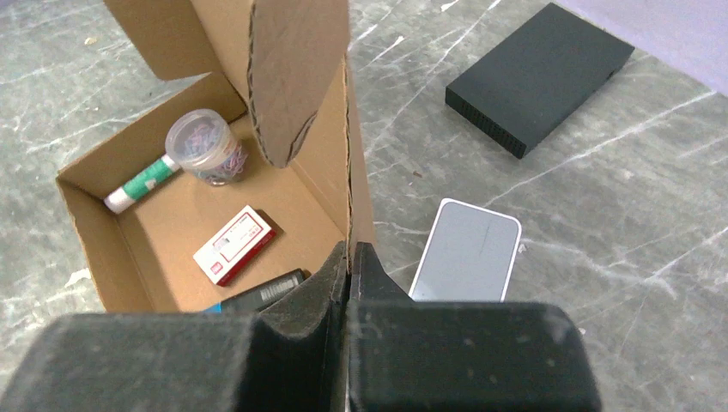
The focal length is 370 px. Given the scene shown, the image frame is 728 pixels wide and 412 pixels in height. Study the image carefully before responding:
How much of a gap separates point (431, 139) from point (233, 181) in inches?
8.11

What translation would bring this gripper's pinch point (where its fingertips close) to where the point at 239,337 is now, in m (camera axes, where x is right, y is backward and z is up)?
(-0.006, 0.117, 0.007)

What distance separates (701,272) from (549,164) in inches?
5.65

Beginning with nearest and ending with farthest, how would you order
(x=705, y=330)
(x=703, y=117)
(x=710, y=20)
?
(x=705, y=330) → (x=703, y=117) → (x=710, y=20)

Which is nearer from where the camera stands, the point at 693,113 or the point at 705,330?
the point at 705,330

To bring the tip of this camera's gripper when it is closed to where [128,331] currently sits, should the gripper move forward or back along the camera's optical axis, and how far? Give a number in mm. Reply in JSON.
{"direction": "back", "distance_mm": 117}

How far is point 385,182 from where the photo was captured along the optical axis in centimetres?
36.2

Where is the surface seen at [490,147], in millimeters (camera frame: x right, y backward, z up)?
(117, -362, 56)

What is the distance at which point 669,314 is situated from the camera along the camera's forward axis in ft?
0.93

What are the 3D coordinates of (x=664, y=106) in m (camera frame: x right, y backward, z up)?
(0.284, -0.357, 0.094)

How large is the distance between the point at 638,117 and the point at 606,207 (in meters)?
0.10

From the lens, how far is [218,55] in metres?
0.35

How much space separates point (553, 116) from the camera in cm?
33.8

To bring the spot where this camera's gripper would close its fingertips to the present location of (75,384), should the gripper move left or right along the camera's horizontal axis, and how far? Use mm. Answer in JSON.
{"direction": "left", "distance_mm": 18}

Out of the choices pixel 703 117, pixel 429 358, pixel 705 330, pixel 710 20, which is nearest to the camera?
pixel 429 358

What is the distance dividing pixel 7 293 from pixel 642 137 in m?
0.63

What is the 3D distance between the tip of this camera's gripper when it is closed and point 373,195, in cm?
21.0

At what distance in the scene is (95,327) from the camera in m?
0.03

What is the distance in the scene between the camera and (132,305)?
30.6 cm

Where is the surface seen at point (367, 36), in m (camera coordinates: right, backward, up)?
(-0.004, -0.443, 0.200)

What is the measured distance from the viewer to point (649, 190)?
0.33m

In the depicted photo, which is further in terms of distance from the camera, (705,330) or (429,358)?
(705,330)

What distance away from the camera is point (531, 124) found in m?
0.34

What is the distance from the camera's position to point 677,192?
1.055 feet

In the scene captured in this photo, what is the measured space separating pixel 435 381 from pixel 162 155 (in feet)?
1.40

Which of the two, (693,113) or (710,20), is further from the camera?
(710,20)

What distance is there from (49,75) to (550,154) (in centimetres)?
62.5
